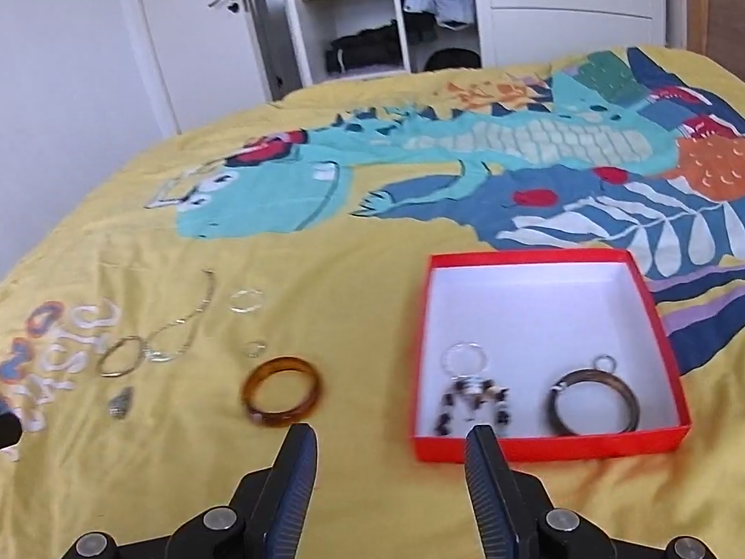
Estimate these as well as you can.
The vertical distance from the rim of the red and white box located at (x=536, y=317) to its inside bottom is 1.1 inches.
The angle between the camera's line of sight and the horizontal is 37°.
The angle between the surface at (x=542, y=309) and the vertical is 88°.
